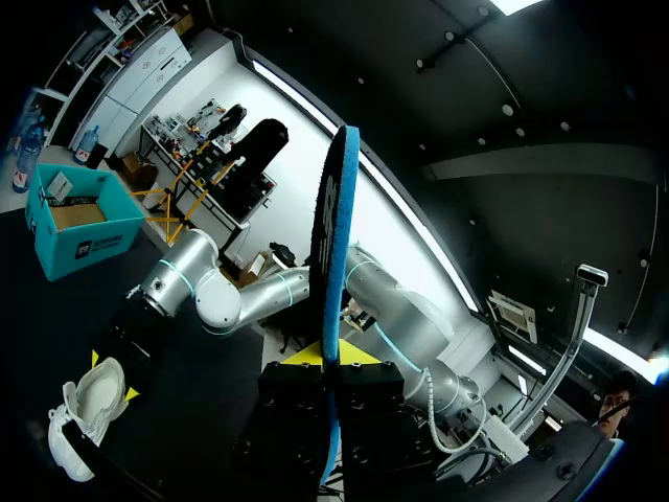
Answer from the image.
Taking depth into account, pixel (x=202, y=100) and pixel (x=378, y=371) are 4.0 m apart.
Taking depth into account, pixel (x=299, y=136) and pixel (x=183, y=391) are 3.3 m apart.
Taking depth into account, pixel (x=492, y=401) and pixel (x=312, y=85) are 8.4 m apart.
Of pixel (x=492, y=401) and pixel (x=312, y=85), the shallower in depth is pixel (x=312, y=85).
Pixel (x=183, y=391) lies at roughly 0.4 m from the camera.
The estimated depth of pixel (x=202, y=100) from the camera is 2.4 m.
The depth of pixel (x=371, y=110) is 2.7 m.
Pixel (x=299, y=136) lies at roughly 2.9 m from the camera.
